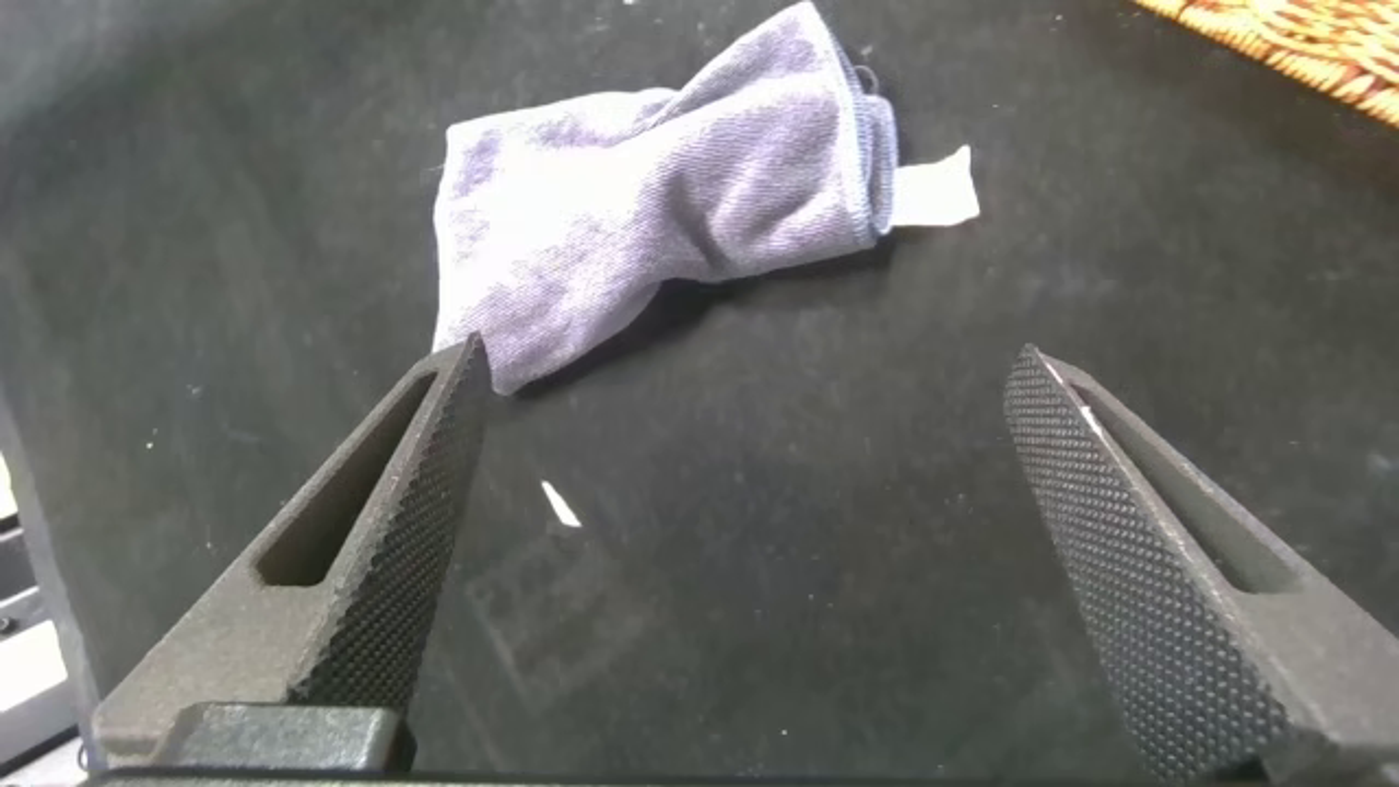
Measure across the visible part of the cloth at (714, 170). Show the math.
Physical span ~ 17.4 cm
Edge pixels: (440, 275), (889, 104)
Span in pixels = sqrt((889 - 440)**2 + (275 - 104)**2) = 480 px
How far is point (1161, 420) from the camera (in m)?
0.20
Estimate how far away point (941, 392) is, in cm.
22.4
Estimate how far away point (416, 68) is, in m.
0.34
